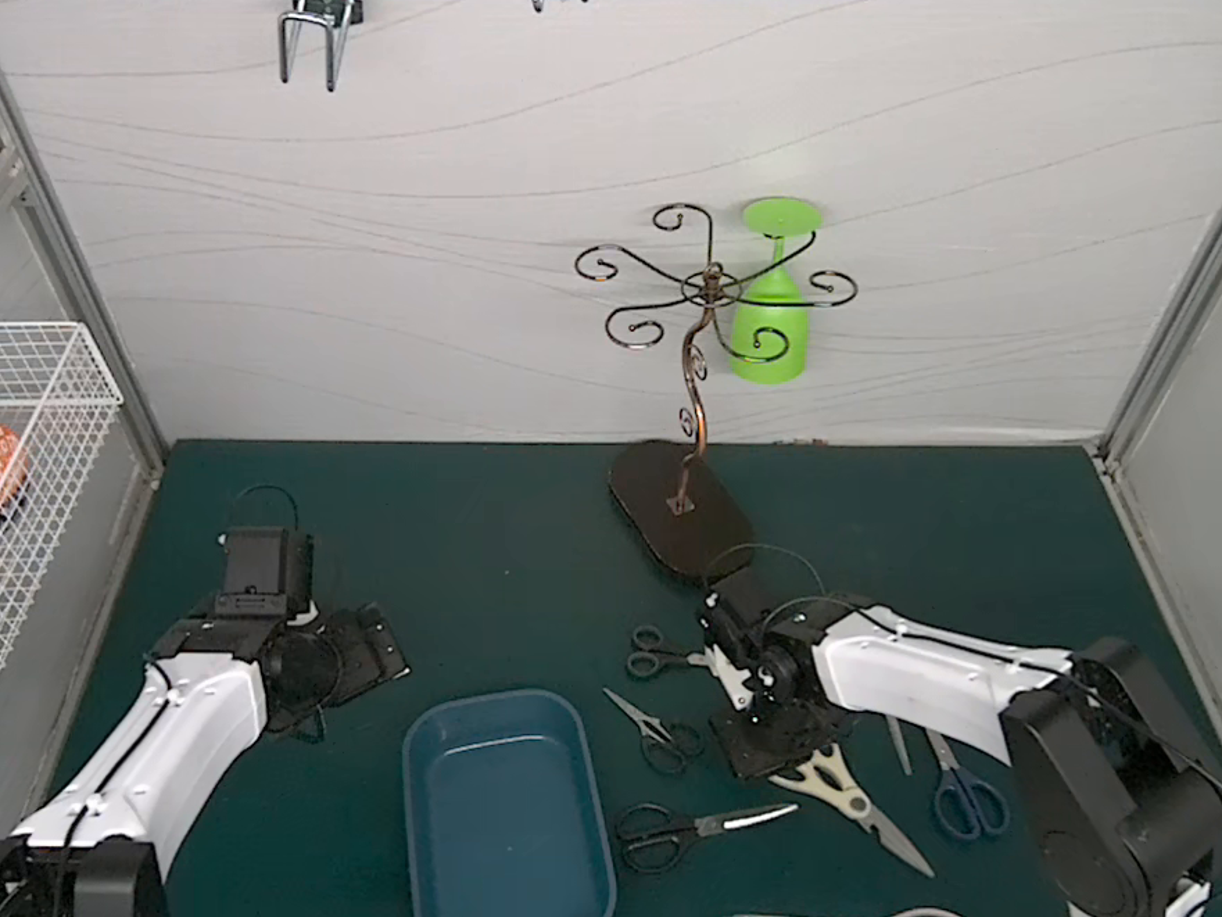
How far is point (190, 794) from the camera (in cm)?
54.5
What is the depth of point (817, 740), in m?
0.836
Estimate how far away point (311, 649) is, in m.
0.760
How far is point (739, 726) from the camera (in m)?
0.889
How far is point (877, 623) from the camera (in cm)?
67.8
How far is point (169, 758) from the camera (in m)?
0.530
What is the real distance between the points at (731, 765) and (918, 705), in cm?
26.5
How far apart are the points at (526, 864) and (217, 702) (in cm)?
39.7
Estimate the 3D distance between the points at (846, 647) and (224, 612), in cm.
42.9
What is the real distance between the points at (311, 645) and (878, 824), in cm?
52.8
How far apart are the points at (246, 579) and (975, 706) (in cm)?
48.5
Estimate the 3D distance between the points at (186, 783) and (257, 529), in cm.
22.5
